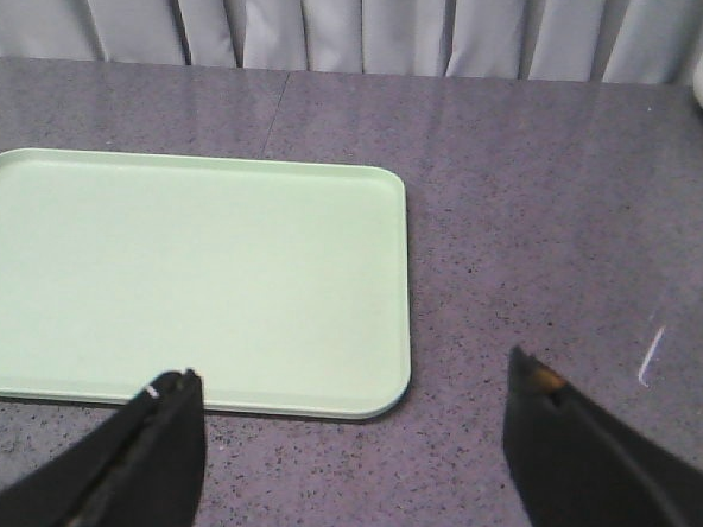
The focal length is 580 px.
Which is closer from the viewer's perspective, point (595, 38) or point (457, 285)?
point (457, 285)

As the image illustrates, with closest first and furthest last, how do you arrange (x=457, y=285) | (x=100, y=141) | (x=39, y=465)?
(x=39, y=465) → (x=457, y=285) → (x=100, y=141)

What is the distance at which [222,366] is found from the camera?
36.7 centimetres

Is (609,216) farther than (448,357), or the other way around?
(609,216)

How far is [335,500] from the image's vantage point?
1.009 ft

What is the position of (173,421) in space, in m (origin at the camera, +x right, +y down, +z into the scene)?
(-0.030, 0.026, 0.098)

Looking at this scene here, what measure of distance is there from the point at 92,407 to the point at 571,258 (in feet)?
1.16

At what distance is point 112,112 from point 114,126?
0.105ft

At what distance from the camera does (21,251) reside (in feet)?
1.45

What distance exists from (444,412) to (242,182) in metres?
0.28

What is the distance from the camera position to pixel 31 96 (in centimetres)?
63.9

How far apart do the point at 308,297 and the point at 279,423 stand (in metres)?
0.10

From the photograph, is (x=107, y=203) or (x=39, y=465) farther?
(x=107, y=203)

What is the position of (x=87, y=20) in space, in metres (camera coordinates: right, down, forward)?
(-0.316, -0.290, 0.692)

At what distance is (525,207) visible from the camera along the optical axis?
50.8 centimetres

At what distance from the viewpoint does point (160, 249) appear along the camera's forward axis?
448mm

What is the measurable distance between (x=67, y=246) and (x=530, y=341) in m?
0.35

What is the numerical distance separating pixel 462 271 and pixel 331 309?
0.11m

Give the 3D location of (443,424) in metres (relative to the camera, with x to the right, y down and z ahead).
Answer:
(0.053, 0.093, 0.343)

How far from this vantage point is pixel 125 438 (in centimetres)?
8.6

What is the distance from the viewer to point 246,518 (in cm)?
29.9

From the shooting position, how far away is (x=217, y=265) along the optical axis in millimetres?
436

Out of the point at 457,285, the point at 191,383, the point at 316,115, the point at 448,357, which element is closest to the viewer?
the point at 191,383
